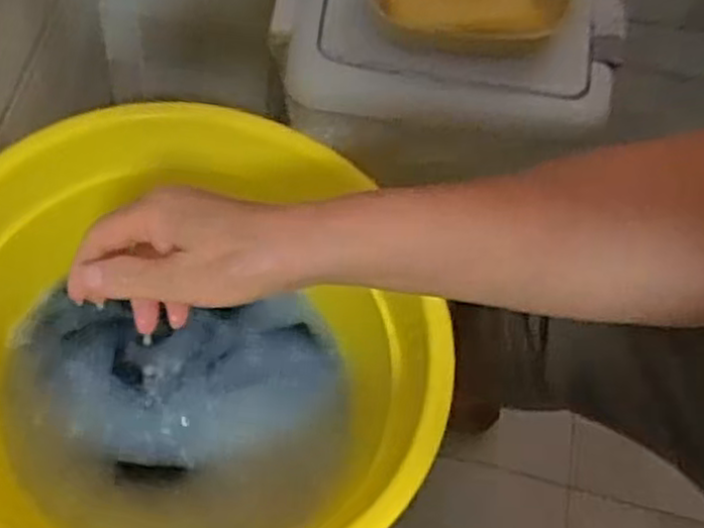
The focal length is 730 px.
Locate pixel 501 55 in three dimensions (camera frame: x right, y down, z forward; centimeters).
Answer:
(10.1, -15.1, 59.1)

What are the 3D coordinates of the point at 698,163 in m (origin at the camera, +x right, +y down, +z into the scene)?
(0.143, -0.042, 0.364)

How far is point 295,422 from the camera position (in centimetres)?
61.0

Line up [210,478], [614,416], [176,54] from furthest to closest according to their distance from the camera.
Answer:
[176,54], [210,478], [614,416]

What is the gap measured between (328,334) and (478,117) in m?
0.209

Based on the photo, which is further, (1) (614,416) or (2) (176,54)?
(2) (176,54)

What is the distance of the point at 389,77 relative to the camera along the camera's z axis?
1.936 ft

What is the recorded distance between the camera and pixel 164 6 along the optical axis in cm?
74.3

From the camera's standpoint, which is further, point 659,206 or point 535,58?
point 535,58

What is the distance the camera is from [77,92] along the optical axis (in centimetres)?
82.0

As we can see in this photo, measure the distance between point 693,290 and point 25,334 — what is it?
492 mm

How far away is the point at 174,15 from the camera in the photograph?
75.2cm

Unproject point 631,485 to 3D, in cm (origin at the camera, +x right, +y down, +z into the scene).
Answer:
(27.7, 23.2, 82.9)

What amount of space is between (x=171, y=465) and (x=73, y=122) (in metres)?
0.284

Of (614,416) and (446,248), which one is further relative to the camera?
(614,416)

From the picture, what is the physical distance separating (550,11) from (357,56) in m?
0.140

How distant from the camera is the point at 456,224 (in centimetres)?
36.2

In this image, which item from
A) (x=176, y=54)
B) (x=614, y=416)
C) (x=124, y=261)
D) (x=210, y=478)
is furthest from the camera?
(x=176, y=54)

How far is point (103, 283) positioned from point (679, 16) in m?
0.991

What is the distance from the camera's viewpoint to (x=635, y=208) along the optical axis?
36.0 centimetres

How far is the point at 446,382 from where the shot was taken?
0.452 m

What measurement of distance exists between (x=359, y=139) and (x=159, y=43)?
298mm

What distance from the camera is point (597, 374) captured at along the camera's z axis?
0.503m
